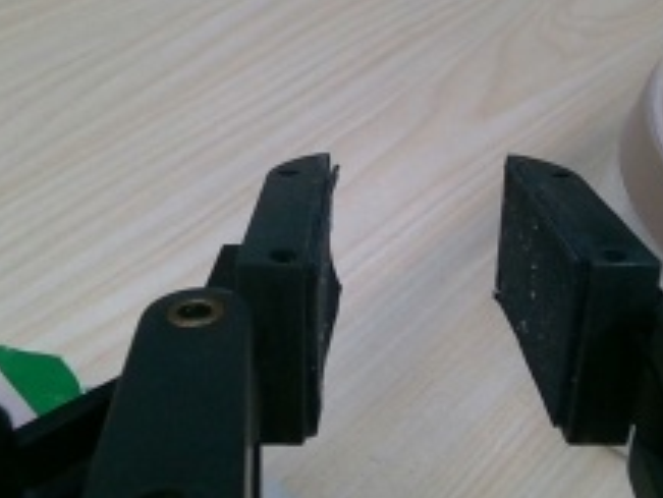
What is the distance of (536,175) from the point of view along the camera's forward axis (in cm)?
10.3

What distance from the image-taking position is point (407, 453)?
18.4 cm

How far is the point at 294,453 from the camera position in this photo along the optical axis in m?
0.184

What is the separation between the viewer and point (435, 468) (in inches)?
7.17

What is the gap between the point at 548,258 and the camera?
0.088 metres

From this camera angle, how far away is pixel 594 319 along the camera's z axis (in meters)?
0.079

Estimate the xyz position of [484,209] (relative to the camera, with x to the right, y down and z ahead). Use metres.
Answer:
(0.055, -0.014, 0.234)

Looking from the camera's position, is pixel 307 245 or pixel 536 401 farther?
pixel 536 401

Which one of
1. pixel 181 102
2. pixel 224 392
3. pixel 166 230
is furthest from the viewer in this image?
pixel 181 102

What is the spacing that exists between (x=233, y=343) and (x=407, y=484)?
12.6 cm

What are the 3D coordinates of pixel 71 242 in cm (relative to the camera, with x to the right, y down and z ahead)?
(-8.5, -0.2, 22.4)

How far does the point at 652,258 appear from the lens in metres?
0.078

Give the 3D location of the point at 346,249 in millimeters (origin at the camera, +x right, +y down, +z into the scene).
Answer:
(5, 0, 223)

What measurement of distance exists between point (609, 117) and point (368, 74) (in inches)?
3.98

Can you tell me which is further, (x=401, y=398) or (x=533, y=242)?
(x=401, y=398)

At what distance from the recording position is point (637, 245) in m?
0.081

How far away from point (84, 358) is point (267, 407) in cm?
13.3

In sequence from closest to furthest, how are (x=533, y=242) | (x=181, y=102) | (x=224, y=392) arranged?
(x=224, y=392)
(x=533, y=242)
(x=181, y=102)

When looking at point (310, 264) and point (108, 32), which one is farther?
point (108, 32)

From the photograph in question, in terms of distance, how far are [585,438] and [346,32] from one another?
9.49 inches

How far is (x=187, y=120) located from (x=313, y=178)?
0.553ft

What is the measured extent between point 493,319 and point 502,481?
5.0 cm

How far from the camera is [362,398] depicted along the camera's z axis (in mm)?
193
